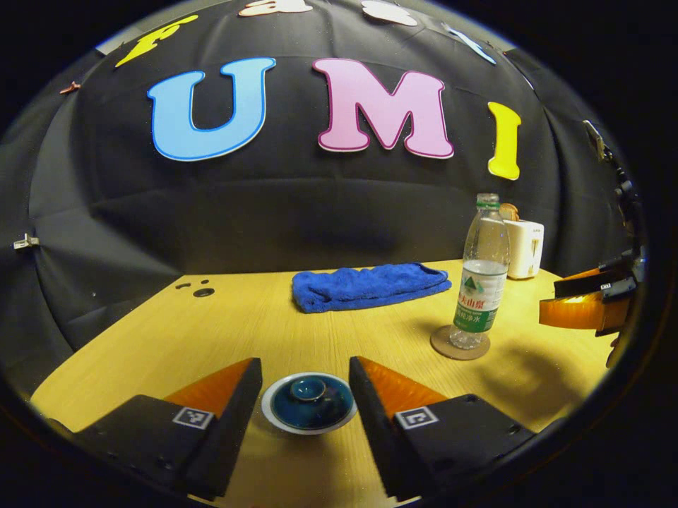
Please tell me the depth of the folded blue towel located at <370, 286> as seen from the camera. Close to 460 millimetres.
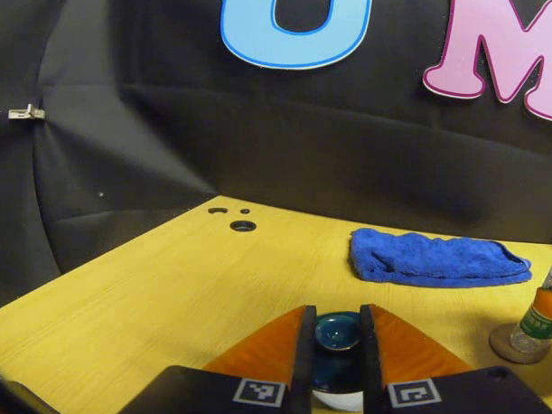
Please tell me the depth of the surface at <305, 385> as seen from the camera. Close to 77 millimetres.
